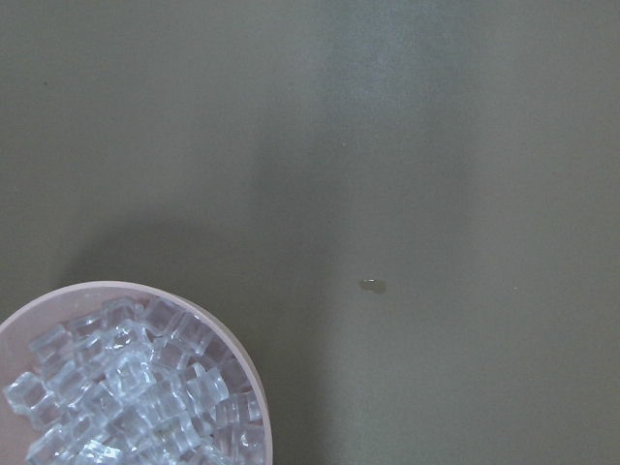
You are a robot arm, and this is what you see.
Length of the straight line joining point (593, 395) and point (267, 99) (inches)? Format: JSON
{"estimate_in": 13.7}
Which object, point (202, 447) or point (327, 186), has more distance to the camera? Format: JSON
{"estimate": "point (327, 186)"}
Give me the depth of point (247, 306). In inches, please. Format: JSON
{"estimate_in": 14.4}
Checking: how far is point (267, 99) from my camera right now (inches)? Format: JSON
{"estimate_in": 14.6}
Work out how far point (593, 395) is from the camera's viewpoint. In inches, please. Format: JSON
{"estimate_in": 13.5}
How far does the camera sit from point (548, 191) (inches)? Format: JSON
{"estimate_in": 13.9}
